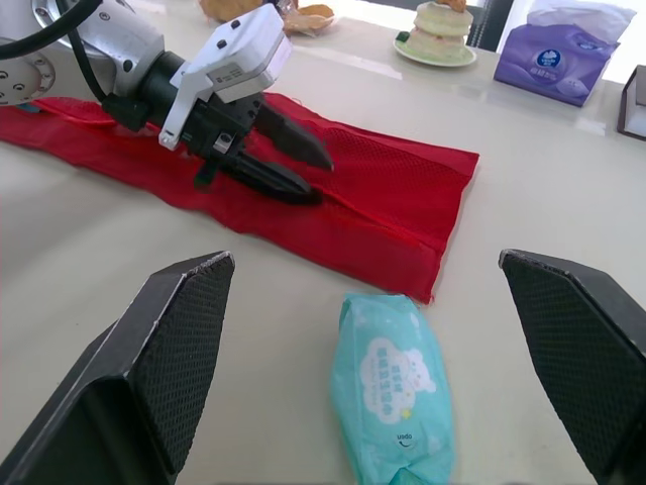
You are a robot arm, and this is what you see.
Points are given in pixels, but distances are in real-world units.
Find the distance between the spot at pixel 134,76 and the spot at pixel 435,292.
=> 9.0 inches.
Depth check: is the spot at pixel 480,36 in front of the spot at pixel 328,253 from the camera's point of view? Answer yes or no.
=> No.
Estimate the distance between the camera and the spot at pixel 480,227.
=> 11.4 inches.
If you measured from the camera, would the spot at pixel 435,292 or the spot at pixel 377,376 be closer?
=> The spot at pixel 377,376.
What's the z-distance of the spot at pixel 160,258 from the camera?
=> 9.8 inches.
